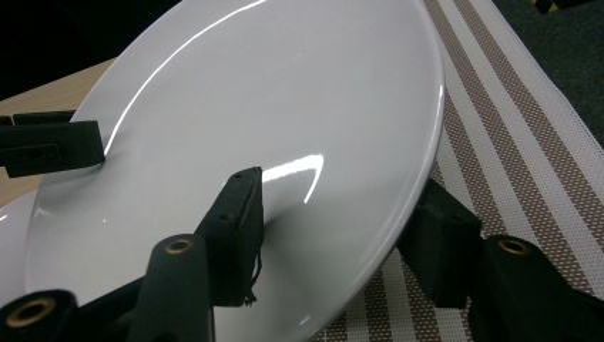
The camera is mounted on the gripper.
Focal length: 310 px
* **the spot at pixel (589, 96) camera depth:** 82 centimetres
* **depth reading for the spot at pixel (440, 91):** 8 centimetres
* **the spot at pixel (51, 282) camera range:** 12 centimetres
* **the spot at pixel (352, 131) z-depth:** 9 centimetres
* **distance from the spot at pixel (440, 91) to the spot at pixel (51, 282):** 15 centimetres
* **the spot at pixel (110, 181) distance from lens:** 16 centimetres
